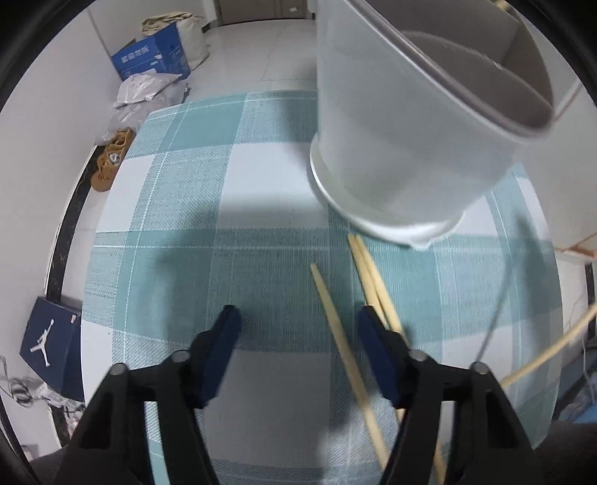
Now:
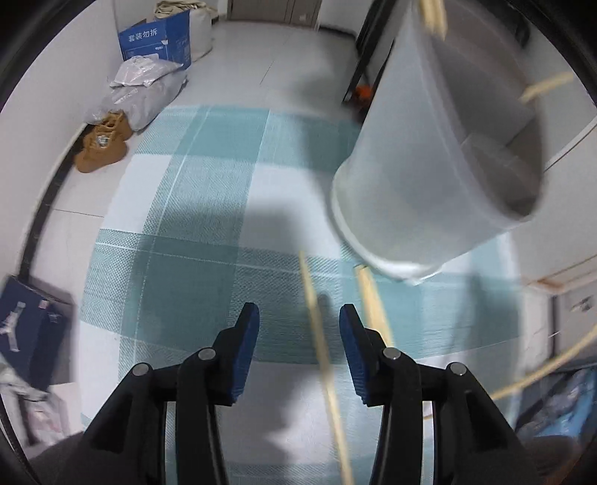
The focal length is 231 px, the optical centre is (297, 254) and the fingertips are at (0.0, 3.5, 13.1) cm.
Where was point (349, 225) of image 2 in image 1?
[330, 188]
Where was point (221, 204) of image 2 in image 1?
[199, 189]
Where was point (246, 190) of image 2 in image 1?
[224, 172]
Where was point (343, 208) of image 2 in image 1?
[320, 171]
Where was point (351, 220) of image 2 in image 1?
[333, 182]
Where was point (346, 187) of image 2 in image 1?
[321, 147]
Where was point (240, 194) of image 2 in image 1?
[217, 177]
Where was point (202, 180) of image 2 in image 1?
[181, 170]
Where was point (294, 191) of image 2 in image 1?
[273, 164]
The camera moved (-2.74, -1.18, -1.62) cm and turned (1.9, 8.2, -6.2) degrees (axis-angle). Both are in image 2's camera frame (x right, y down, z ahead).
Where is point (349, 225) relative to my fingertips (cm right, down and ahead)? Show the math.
In image 1: (330, 188)
Lens distortion: small
Without the rotation = (330, 188) rotated by (-1.9, -8.2, 6.2) degrees = (303, 199)
Disparity in x = 303 − 349 = -46 px
Pixels from centre = 303 − 297 = 6 px
Depth = (focal length × move right − pixels from centre × move ahead) ÷ disparity = (231 × (-2.74) − 6 × (-1.62)) ÷ (-46) = (-632.94 − (-9.72)) ÷ (-46) = -623.22 ÷ (-46) = 13.5 cm
Right of the camera = (x − centre x) × depth ÷ focal length = (349 − 297) × 13.5 ÷ 231 = 3.0 cm
Down from the camera = (y − centre y) × depth ÷ focal length = (225 − 254) × 13.5 ÷ 231 = -1.7 cm
From the fingertips = (right, down, depth) − fingertips = (3.0, -1.7, 13.5) − (0.0, 3.5, 13.1) = (3.0, -5.2, 0.4) cm
If I closed now, would that point be between the fingertips? no
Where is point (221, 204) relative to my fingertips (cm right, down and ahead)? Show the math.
In image 1: (199, 189)
Lens distortion: too large to triangulate
Depth ≈ 14.2 cm
Right of the camera ≈ -5.0 cm
Down from the camera ≈ -3.3 cm
From the fingertips = (right, down, depth) − fingertips = (-5.0, -3.3, 14.2) − (0.0, 3.5, 13.1) = (-5.0, -6.8, 1.1) cm
If I closed now, would that point be between the fingertips? no
